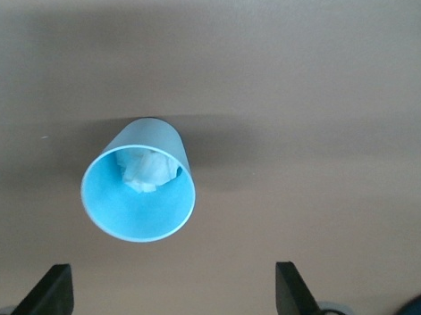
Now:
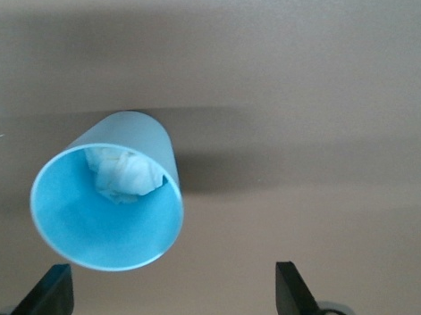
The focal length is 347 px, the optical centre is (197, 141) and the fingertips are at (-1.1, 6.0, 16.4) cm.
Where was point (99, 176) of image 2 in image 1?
[126, 170]
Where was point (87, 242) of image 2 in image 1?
[117, 220]
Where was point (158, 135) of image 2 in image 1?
[173, 137]
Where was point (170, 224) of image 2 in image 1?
[183, 208]
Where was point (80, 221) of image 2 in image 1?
[112, 205]
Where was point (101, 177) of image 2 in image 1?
[127, 171]
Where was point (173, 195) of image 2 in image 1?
[187, 184]
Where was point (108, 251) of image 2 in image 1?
[133, 227]
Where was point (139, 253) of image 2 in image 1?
[157, 229]
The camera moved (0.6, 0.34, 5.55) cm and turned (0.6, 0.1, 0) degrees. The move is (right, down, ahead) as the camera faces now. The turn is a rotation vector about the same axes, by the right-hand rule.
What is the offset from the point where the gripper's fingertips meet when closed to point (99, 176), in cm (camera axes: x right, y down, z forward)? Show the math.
Same point in image 1: (126, 170)
Lens distortion: small
Without the rotation = (126, 170) rotated by (-0.6, -0.1, 0) degrees = (125, 174)
Disparity in x = 125 - 99 = 26 px
Pixels from centre = 125 - 197 = -72 px
Depth = (focal length * move right - pixels from centre * move ahead) / disparity = (347 * 0.6 - (-72) * 5.55) / 26 = (208.2 - (-399.6)) / 26 = 607.8 / 26 = 23.4 cm
Right of the camera = (x - centre x) * depth / focal length = (99 - 197) * 23.4 / 347 = -6.6 cm
Down from the camera = (y - centre y) * depth / focal length = (176 - 141) * 23.4 / 347 = 2.4 cm
Offset = (right, down, depth) - fingertips = (-6.6, 2.4, 23.4) - (-1.1, 6.0, 16.4) = (-5.5, -3.6, 7.0) cm
If I closed now, would that point be between the fingertips? no
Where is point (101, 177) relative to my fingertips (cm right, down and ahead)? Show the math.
Same point in image 1: (127, 171)
Lens distortion: small
Without the rotation = (127, 171) rotated by (-0.6, -0.1, 0) degrees = (126, 175)
Disparity in x = 126 - 101 = 25 px
Pixels from centre = 126 - 197 = -71 px
Depth = (focal length * move right - pixels from centre * move ahead) / disparity = (347 * 0.6 - (-71) * 5.55) / 25 = (208.2 - (-394.05)) / 25 = 602.25 / 25 = 24.1 cm
Right of the camera = (x - centre x) * depth / focal length = (101 - 197) * 24.1 / 347 = -6.7 cm
Down from the camera = (y - centre y) * depth / focal length = (177 - 141) * 24.1 / 347 = 2.5 cm
Offset = (right, down, depth) - fingertips = (-6.7, 2.5, 24.1) - (-1.1, 6.0, 16.4) = (-5.6, -3.5, 7.7) cm
If I closed now, would that point be between the fingertips? no
